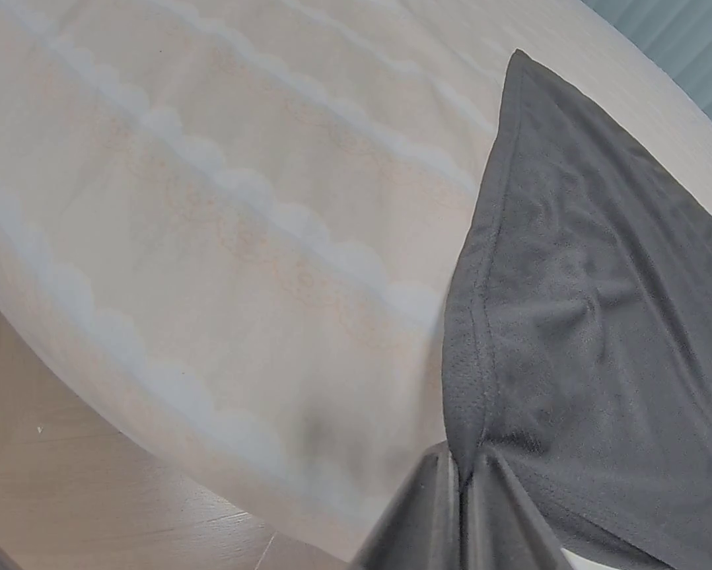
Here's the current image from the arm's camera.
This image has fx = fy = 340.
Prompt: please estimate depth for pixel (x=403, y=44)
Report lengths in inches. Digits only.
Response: 9.2

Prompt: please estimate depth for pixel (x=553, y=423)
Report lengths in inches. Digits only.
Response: 4.8

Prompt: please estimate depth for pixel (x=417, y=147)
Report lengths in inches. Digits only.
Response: 7.3

